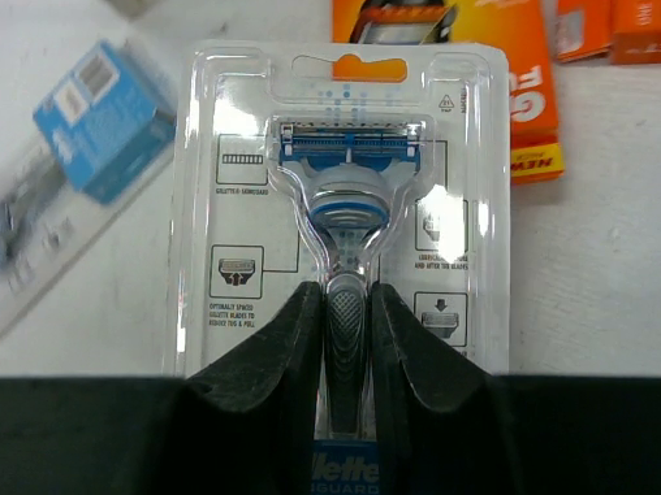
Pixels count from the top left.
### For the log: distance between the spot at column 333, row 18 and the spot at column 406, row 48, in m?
0.114 metres

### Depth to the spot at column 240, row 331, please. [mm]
156 millimetres

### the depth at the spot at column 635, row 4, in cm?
20.0 centimetres

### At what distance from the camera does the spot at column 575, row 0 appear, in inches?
8.9 inches

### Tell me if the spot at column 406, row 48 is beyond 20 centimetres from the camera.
no

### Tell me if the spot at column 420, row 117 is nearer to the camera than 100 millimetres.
no

